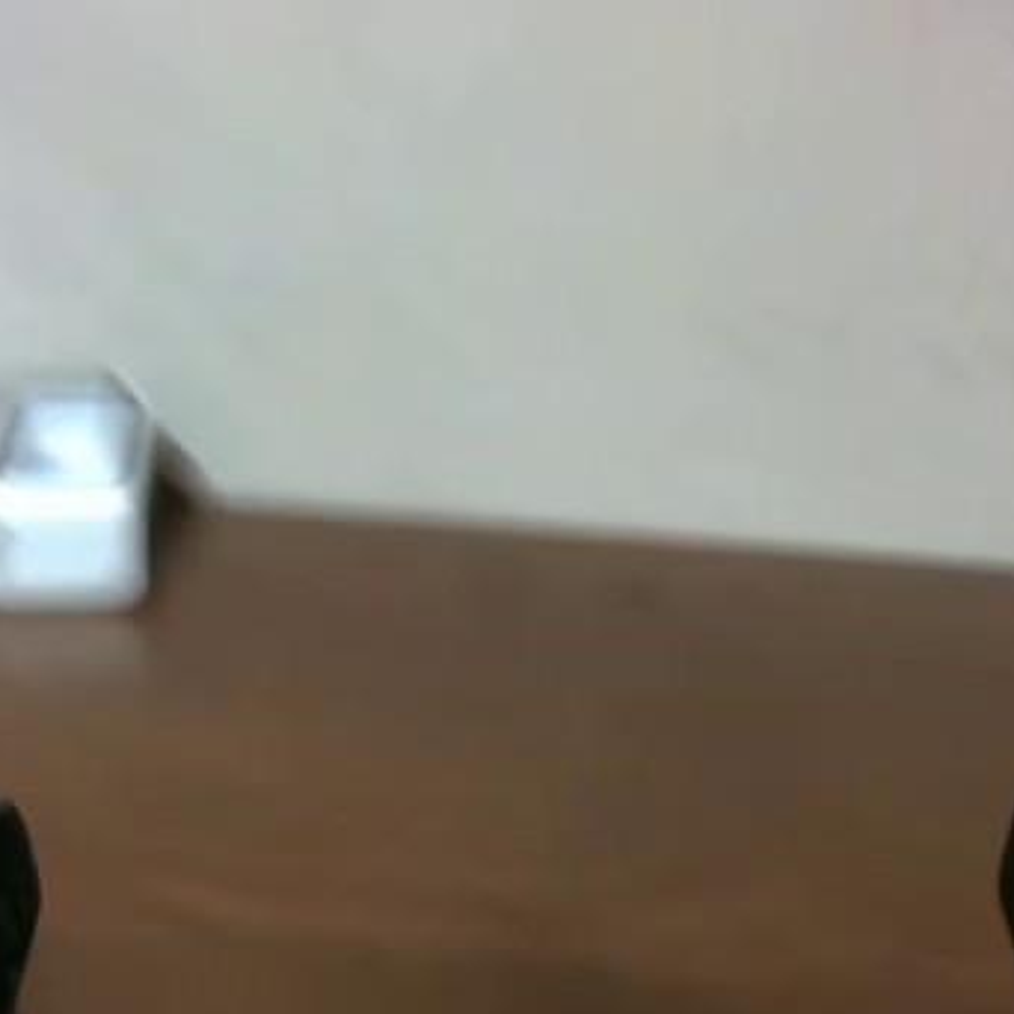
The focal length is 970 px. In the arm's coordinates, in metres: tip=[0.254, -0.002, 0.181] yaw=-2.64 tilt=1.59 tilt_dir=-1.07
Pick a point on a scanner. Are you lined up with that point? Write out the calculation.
Scanner: pixel (51, 490)
Where the gripper would land if lowered straight down: below the picture
Offset right in the picture ≈ -0.216 m
Offset up in the picture ≈ 0.361 m
Picture right, in the arm's axes = (cos(yaw), sin(yaw)) = (cos(-2.64), sin(-2.64)) = (-0.877, -0.481)
Picture up, in the arm's axes = (-sin(yaw), cos(yaw)) = (0.481, -0.877)
Move = offset right × picture right + offset up × picture up = -0.216 × (-0.877, -0.481) + 0.361 × (0.481, -0.877) = (0.363, -0.213) m
Goal = tip + move = (0.254, -0.002) + (0.363, -0.213) = (0.617, -0.215) m
Distance to move = √(0.363² + (-0.213)²) = 0.421 m
Lined up (within 0.02 m)? 0.421 ≥ 0.02, so no
